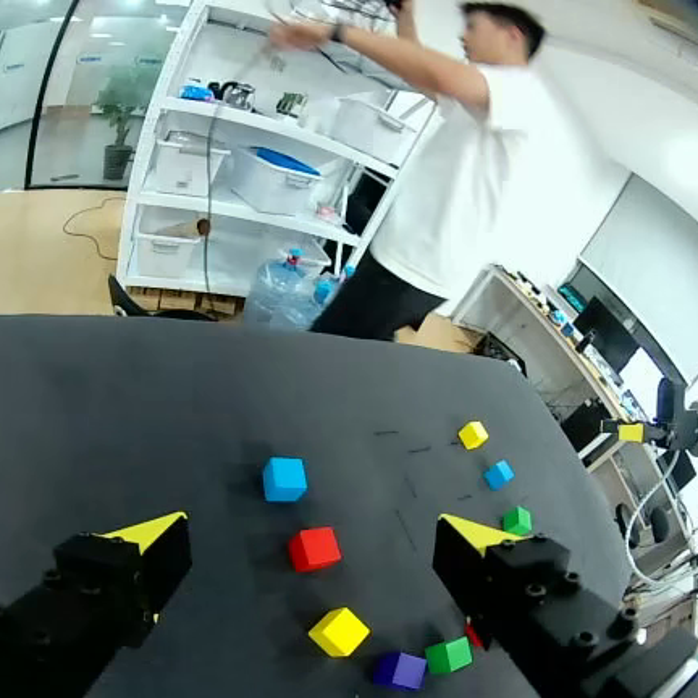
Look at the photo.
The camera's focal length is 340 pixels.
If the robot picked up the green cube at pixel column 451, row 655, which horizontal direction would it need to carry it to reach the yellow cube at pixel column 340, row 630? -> left
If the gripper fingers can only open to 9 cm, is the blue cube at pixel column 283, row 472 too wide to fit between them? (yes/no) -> no
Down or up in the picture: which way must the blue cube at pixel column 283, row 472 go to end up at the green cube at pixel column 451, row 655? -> down
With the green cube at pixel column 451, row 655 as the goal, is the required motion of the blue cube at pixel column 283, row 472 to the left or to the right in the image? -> right
